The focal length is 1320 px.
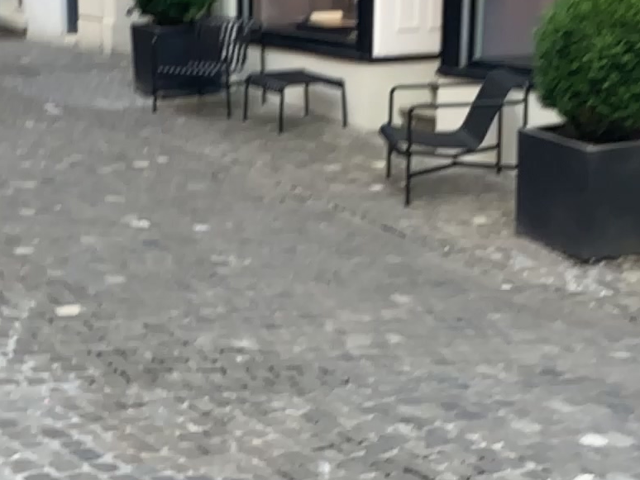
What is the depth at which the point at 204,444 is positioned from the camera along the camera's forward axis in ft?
13.3

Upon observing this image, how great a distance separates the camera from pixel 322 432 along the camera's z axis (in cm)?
429

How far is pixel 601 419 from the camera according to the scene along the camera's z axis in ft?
15.8

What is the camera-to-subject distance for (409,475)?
4.00m

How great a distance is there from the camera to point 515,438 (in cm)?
448
